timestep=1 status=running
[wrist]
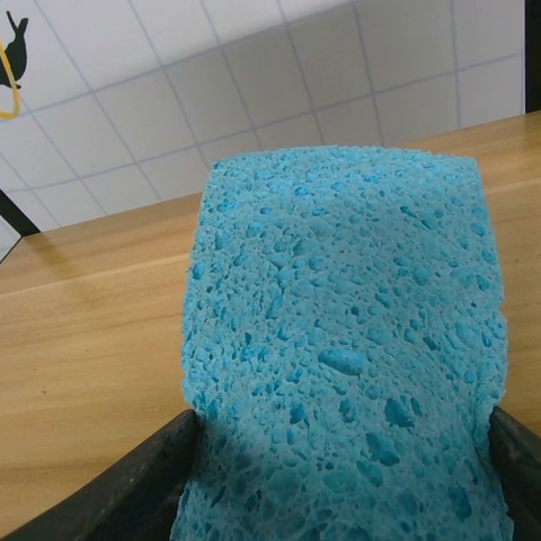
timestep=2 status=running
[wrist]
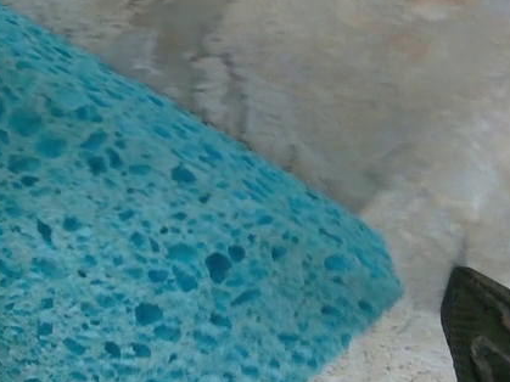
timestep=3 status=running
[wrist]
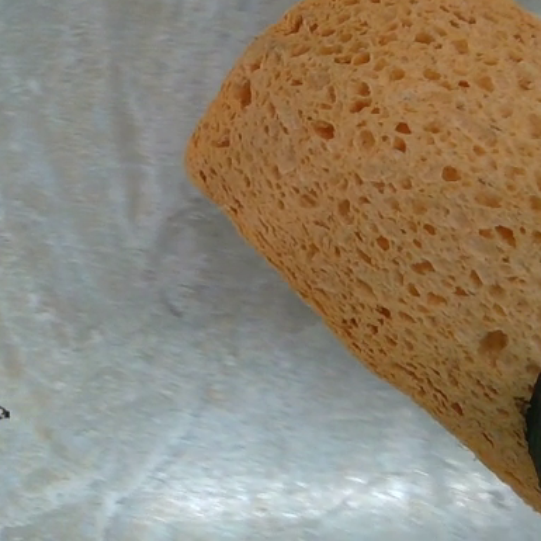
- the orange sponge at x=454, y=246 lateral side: Right.
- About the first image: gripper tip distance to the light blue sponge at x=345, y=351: 2 centimetres.
